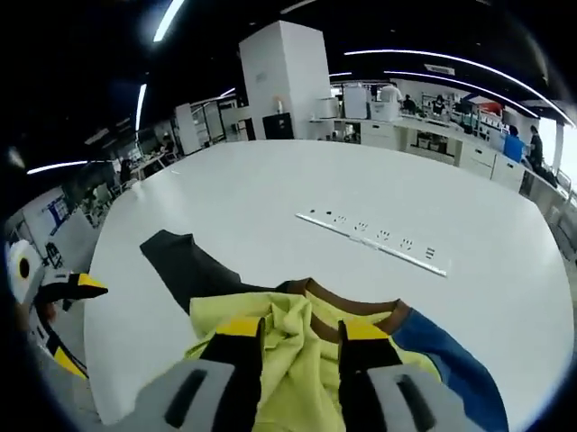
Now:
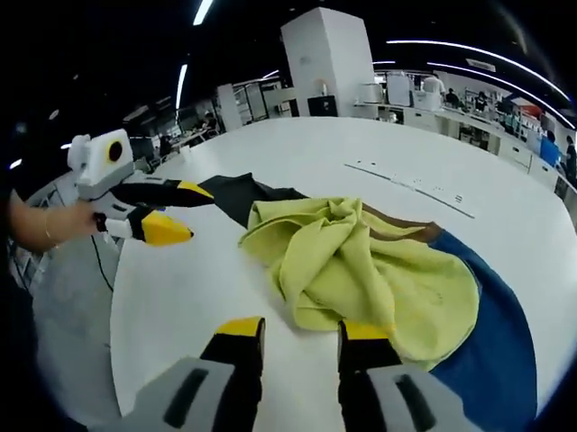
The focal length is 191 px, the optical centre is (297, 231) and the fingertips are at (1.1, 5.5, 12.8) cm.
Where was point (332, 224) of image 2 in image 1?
[276, 347]
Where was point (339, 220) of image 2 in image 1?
[284, 336]
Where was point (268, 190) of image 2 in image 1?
[208, 265]
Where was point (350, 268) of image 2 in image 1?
[299, 396]
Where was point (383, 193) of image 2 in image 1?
[340, 257]
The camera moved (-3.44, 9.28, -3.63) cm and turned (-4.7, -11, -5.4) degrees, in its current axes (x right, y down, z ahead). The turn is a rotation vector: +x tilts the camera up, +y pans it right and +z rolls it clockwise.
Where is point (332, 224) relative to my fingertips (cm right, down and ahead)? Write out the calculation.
Match in image 1: (276, 347)
Lens distortion: too large to triangulate
Depth ≈ 17.7 cm
Right of the camera = (x - centre x) × depth / focal length = (332 - 297) × 17.7 / 191 = 3.2 cm
Down from the camera = (y - centre y) × depth / focal length = (224 - 231) × 17.7 / 191 = -0.6 cm
Offset = (right, down, depth) - fingertips = (3.2, -0.6, 17.7) - (1.1, 5.5, 12.8) = (2.1, -6.1, 4.9) cm
Would the fingertips close on that exact spot? no
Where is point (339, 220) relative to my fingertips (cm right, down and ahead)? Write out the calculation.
Match in image 1: (284, 336)
Lens distortion: too large to triangulate
Depth ≈ 19.2 cm
Right of the camera = (x - centre x) × depth / focal length = (339 - 297) × 19.2 / 191 = 4.2 cm
Down from the camera = (y - centre y) × depth / focal length = (220 - 231) × 19.2 / 191 = -1.1 cm
Offset = (right, down, depth) - fingertips = (4.2, -1.1, 19.2) - (1.1, 5.5, 12.8) = (3.1, -6.6, 6.4) cm
Would the fingertips close on that exact spot? no
